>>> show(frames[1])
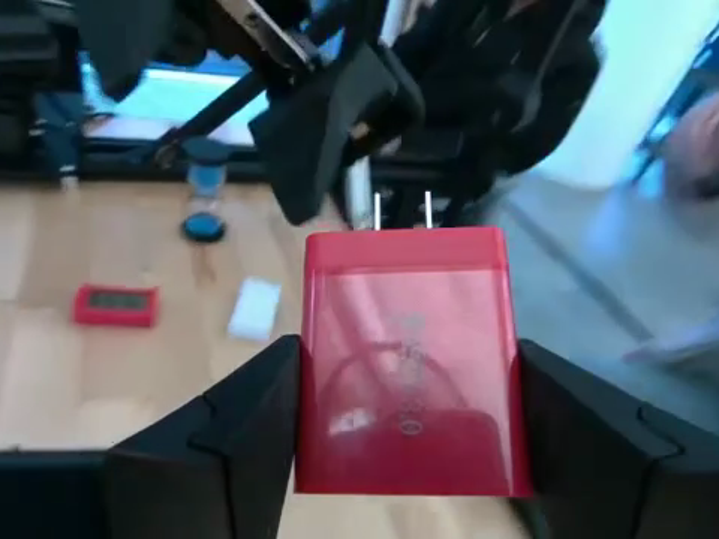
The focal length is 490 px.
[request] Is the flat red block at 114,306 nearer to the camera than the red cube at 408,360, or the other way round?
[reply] the red cube
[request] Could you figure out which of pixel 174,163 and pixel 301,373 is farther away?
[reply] pixel 174,163
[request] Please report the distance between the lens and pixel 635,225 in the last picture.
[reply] roughly 2.790 meters
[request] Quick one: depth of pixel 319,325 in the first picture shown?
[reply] roughly 0.101 meters
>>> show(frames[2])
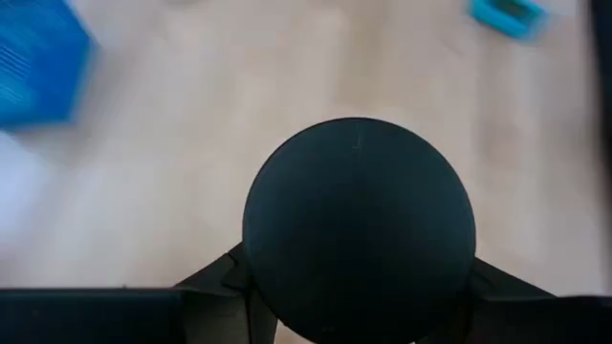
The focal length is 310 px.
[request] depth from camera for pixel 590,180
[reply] roughly 0.247 meters
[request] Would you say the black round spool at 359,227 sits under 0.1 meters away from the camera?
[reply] yep
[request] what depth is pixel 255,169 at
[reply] roughly 0.290 meters
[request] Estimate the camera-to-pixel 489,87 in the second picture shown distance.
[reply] roughly 0.290 meters
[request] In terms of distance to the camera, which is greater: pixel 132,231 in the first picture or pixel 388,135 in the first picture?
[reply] pixel 132,231 in the first picture
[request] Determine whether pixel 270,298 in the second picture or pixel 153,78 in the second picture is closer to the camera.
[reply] pixel 270,298 in the second picture
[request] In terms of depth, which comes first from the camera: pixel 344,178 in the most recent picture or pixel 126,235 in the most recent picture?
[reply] pixel 344,178 in the most recent picture
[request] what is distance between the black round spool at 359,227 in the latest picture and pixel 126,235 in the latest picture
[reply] roughly 0.285 meters
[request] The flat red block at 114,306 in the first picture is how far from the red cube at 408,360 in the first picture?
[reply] roughly 0.368 meters
